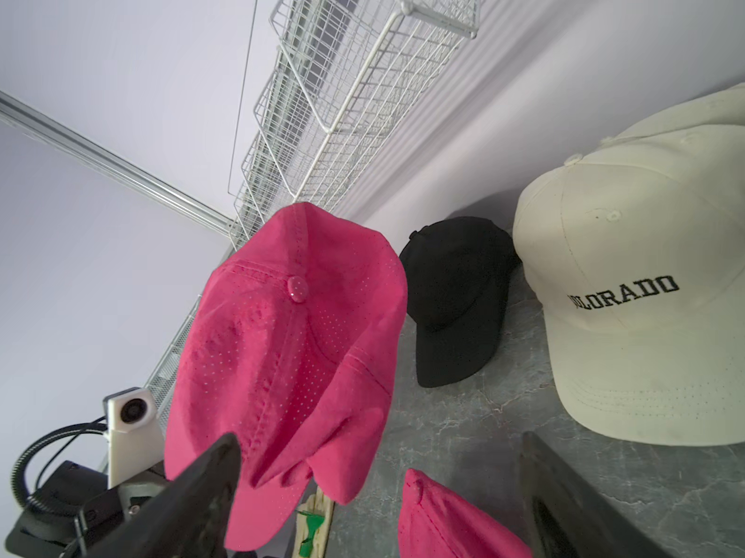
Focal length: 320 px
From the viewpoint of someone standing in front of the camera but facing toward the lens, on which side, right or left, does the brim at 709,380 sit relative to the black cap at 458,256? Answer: Left
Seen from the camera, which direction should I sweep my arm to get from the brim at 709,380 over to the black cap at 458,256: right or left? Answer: Left
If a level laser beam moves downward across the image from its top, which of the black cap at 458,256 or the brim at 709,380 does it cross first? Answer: The black cap
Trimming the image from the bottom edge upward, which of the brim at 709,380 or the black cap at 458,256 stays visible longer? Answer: The black cap
